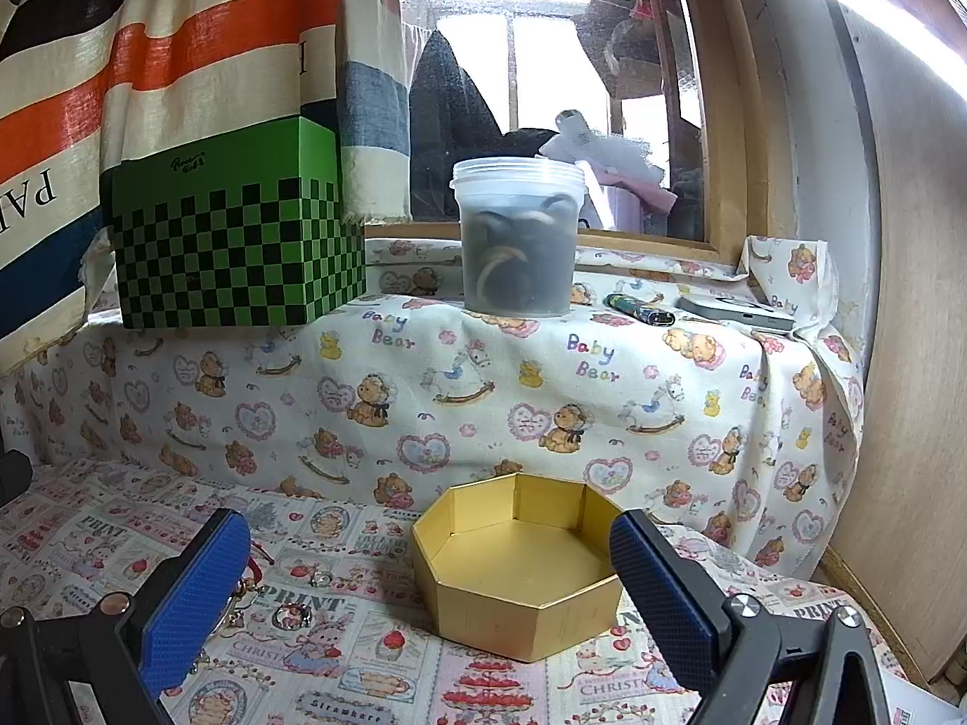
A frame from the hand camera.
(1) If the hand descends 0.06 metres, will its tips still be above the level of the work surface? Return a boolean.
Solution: true
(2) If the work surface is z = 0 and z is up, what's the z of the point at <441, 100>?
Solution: 0.414 metres
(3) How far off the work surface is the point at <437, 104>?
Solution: 0.406 metres
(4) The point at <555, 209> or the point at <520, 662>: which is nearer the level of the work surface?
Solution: the point at <520, 662>
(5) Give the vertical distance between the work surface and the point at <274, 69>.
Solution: 0.366 metres
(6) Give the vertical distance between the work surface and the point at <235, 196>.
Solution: 0.223 metres
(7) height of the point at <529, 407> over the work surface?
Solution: 0.084 metres
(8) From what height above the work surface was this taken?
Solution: 0.180 metres
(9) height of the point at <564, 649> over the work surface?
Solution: 0.000 metres
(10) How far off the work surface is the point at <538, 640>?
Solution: 0.019 metres
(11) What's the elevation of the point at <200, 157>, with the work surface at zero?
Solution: 0.255 metres
